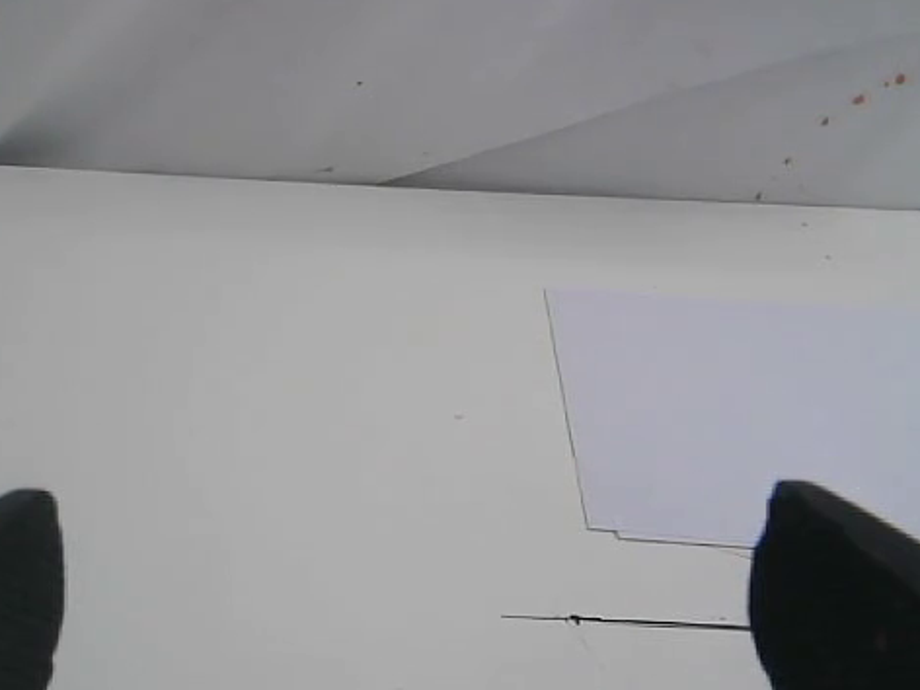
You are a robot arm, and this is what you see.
To center on the paper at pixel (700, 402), the arm must translate right.
Moving straight along its axis, the tool tip reaches the level of the paper after 35 centimeters.
